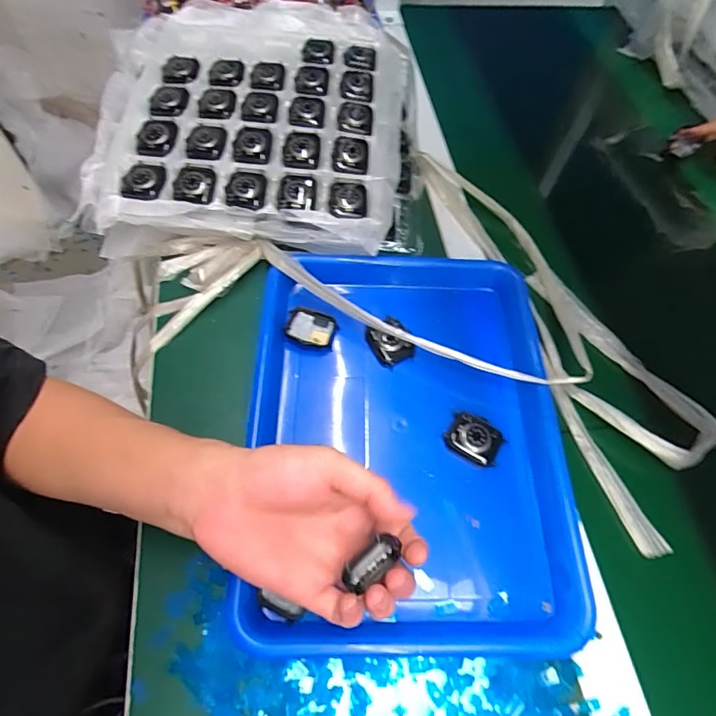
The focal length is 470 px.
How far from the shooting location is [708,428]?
0.406m

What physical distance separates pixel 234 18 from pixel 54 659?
0.661 meters

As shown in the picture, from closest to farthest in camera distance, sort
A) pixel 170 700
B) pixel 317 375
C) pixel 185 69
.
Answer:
pixel 170 700 < pixel 317 375 < pixel 185 69

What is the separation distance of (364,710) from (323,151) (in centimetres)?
47.1

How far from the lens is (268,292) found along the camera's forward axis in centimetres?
44.8

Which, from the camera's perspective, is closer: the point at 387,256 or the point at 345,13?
the point at 387,256

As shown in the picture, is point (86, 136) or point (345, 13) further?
point (86, 136)

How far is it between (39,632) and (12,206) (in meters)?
1.322

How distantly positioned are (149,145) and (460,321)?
0.363 metres

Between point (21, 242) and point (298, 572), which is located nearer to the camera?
point (298, 572)

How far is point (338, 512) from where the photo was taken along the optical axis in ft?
0.959

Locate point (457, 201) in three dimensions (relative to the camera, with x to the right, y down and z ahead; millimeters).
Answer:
(117, -184, 549)

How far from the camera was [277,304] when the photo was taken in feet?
1.468

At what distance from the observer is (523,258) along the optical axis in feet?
1.747

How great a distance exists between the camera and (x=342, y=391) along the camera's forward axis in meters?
0.424

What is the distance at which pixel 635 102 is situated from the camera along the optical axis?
74.5cm

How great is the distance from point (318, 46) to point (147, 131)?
230mm

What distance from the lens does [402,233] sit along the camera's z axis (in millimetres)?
478

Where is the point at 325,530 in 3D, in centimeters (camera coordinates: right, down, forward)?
(-2.0, 10.5, 28.7)

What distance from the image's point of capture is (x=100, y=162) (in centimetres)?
47.8

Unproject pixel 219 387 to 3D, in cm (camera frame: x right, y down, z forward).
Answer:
(-13.0, 2.7, 44.5)

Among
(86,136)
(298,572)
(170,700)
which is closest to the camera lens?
(298,572)

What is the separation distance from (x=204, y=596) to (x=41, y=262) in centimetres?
137.8
